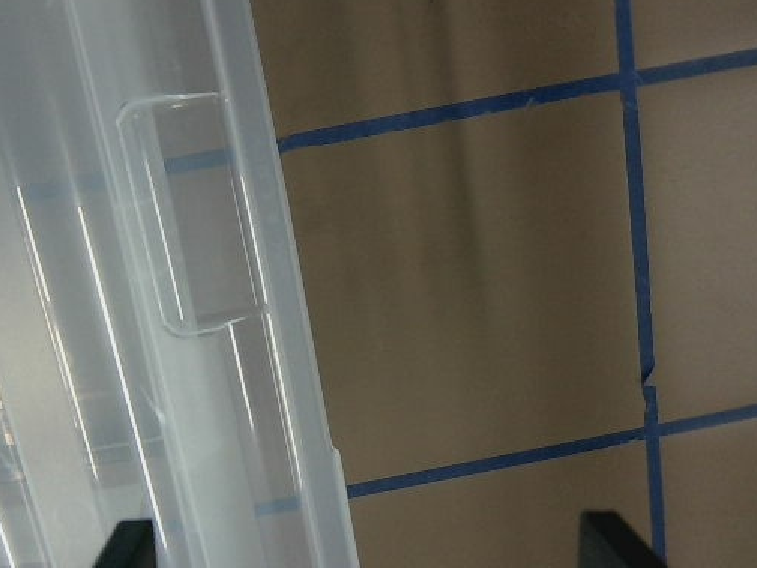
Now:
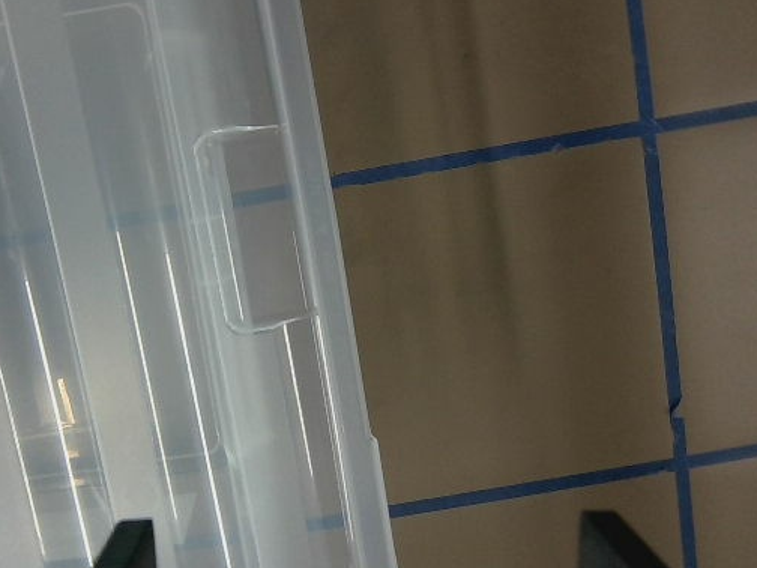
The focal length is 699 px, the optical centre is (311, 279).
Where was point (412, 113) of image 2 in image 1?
[371, 64]
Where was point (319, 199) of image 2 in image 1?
[266, 183]
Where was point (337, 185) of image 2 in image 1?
[289, 148]
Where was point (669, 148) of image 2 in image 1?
[649, 101]
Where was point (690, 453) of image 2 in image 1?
[661, 421]
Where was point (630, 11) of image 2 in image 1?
out of view
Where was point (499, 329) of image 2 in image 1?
[466, 301]
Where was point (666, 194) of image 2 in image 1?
[645, 153]
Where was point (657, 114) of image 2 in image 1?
[638, 66]
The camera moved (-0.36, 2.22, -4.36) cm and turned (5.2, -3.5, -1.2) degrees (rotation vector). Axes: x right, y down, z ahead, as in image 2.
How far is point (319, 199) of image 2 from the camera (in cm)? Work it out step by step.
Same point in image 1: (266, 183)
Lens distortion: small
Corrected for the turn = (266, 183) rotated by (-5.2, 3.5, 1.2) degrees = (310, 247)
Parallax in y = 247 - 199 = 48 px
Pixels from centre = 247 - 279 = -32 px
Depth = (focal length * move down - pixels from centre * move ahead) / parallax = (699 * 2.22 - (-32) * (-4.36)) / 48 = (1551.78 - 139.52) / 48 = 1412.26 / 48 = 29.4 cm
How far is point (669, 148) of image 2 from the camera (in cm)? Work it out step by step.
Same point in image 1: (649, 101)
Lens distortion: small
Corrected for the turn = (649, 101) rotated by (-5.2, 3.5, 1.2) degrees = (700, 170)
Parallax in x = 700 - 669 = 31 px
Pixels from centre = 700 - 311 = 389 px
Depth = (focal length * move right - pixels from centre * move ahead) / parallax = (699 * (-0.36) - 389 * (-4.36)) / 31 = (-251.64 - (-1696.04)) / 31 = 1444.4 / 31 = 46.6 cm
